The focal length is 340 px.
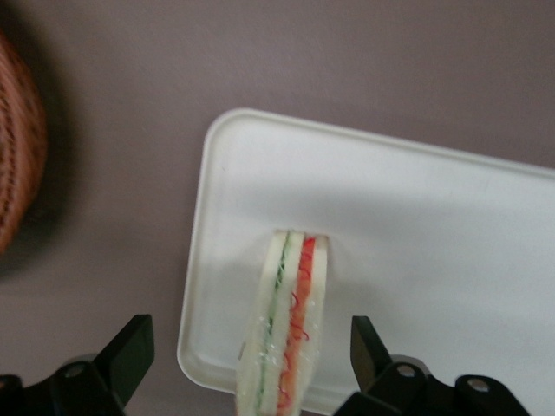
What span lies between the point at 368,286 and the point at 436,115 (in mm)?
154

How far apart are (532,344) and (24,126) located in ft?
1.474

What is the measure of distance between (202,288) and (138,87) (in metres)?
0.185

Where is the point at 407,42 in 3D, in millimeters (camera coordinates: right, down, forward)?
(97, -131, 256)

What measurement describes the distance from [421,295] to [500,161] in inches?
5.09

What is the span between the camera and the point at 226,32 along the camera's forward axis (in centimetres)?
26.6

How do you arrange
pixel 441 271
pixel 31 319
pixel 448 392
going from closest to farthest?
pixel 448 392, pixel 441 271, pixel 31 319

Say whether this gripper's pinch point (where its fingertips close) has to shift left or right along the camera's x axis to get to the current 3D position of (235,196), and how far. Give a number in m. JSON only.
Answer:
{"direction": "left", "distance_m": 0.026}

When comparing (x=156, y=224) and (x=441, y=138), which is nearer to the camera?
(x=441, y=138)

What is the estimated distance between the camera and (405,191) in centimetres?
28.0

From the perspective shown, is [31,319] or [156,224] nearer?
[156,224]

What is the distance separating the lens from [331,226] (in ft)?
0.958

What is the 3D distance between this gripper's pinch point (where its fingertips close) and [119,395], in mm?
65

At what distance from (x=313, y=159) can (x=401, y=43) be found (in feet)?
0.360

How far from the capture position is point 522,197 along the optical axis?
10.74 inches

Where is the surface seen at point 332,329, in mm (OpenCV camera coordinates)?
(49, 110, 314)

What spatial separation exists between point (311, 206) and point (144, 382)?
0.256 m

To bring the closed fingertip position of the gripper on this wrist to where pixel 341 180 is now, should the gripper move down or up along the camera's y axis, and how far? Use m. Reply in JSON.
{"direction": "up", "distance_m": 0.079}

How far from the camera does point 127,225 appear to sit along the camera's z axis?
31.0cm

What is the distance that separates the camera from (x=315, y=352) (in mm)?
245

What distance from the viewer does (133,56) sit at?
0.902 ft

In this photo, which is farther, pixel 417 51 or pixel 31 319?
pixel 31 319

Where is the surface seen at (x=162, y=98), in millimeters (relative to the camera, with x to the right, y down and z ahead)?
(-98, -96, 281)

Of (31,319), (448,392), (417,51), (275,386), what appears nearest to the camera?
(448,392)

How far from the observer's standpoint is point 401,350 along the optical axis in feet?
1.026

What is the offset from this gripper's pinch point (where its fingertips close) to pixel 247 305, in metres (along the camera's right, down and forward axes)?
(-0.018, 0.035, 0.152)

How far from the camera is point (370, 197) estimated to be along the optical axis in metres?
0.283
